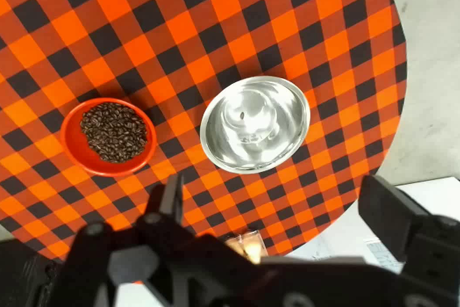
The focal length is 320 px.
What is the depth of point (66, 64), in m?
0.530
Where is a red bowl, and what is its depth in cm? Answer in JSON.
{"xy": [76, 143], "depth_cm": 58.1}
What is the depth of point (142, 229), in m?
0.111
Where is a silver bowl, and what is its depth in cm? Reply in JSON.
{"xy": [255, 126], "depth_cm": 64.2}
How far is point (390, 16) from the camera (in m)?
0.568
